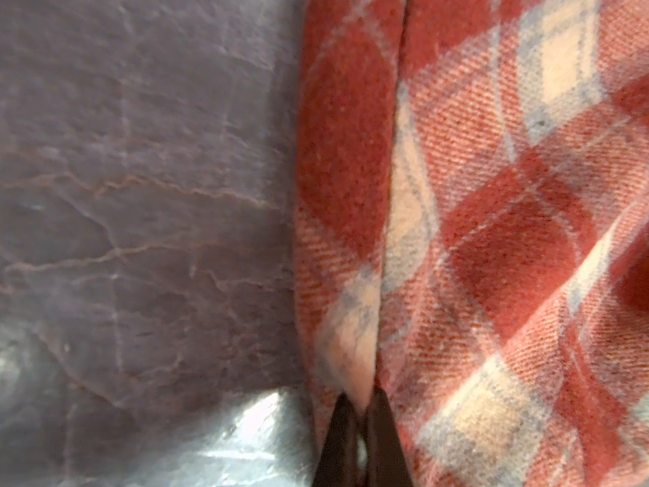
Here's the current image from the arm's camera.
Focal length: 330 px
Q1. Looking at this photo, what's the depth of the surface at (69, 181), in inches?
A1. 3.1 in or so.

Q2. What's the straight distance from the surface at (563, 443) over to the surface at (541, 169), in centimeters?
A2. About 9.7 cm, straight-line.

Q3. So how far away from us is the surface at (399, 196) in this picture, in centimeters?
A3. It's 9.4 cm away.

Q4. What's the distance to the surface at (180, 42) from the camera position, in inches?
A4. It's about 3.2 in away.

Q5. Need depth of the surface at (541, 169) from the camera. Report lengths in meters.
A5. Around 0.105 m.

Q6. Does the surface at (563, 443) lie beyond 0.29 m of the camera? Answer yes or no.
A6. No.

